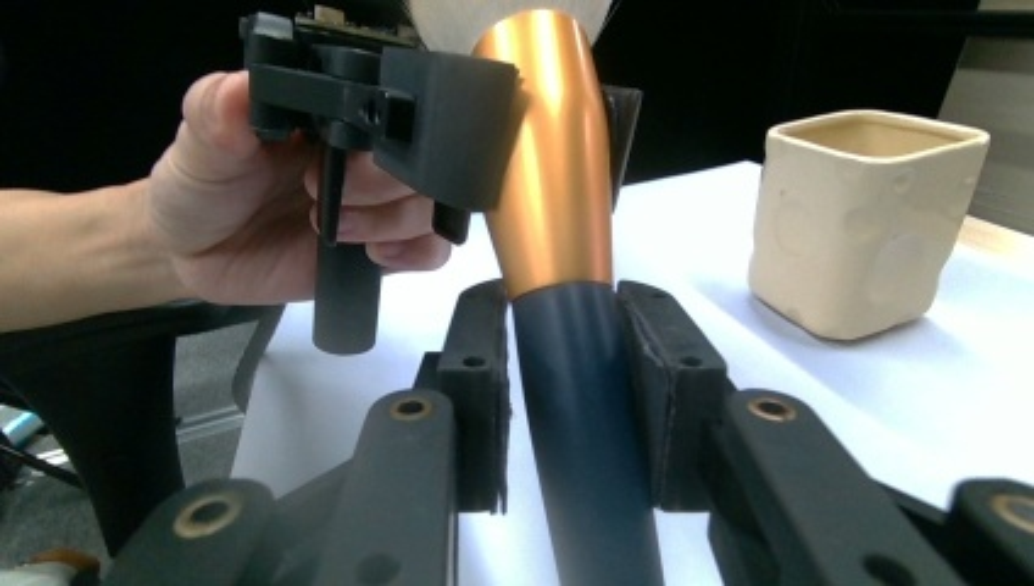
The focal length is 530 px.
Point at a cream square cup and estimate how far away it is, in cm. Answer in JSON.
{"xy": [871, 172], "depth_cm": 24.6}
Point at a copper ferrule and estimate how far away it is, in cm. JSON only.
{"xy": [549, 216], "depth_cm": 8.4}
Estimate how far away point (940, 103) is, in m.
1.115
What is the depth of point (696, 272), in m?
0.387
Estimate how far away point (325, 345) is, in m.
0.212
